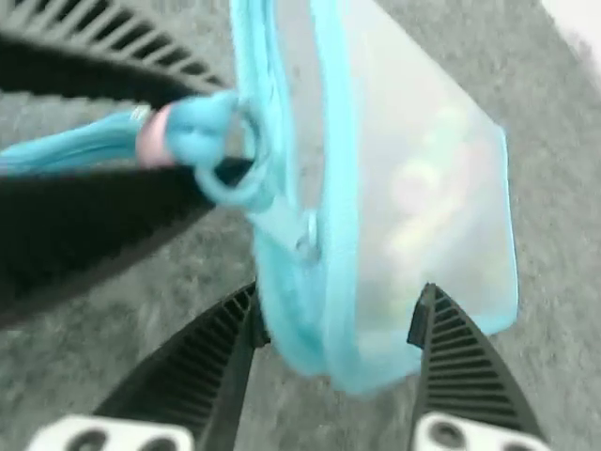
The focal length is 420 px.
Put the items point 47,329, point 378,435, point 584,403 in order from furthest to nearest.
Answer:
point 584,403 > point 378,435 > point 47,329

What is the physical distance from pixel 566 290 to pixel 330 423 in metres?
0.21

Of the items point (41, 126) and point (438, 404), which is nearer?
point (438, 404)

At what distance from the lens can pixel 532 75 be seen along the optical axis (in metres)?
0.36

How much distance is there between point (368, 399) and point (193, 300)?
0.337 feet

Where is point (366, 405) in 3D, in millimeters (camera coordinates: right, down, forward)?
(29, 92, 218)

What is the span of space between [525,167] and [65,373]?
32.6 centimetres

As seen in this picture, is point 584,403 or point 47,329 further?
point 584,403

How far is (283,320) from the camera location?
0.12 metres

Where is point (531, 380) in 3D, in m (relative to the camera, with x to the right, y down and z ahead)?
(0.140, 0.097, 0.268)

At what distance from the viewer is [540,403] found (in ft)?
0.87

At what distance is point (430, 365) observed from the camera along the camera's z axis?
94mm

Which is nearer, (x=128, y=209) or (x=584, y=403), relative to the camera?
(x=128, y=209)

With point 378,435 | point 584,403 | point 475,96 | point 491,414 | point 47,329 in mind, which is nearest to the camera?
point 491,414

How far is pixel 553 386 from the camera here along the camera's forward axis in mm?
275

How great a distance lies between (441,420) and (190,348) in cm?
5.7

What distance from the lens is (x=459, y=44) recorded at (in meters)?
0.33

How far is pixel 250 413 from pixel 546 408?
0.19m

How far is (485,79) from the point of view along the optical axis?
33.6cm

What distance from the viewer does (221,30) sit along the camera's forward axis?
0.25 metres

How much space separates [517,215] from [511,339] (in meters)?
0.09

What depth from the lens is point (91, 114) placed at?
0.694 feet

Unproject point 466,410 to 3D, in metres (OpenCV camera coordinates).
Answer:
(0.030, 0.035, 0.081)
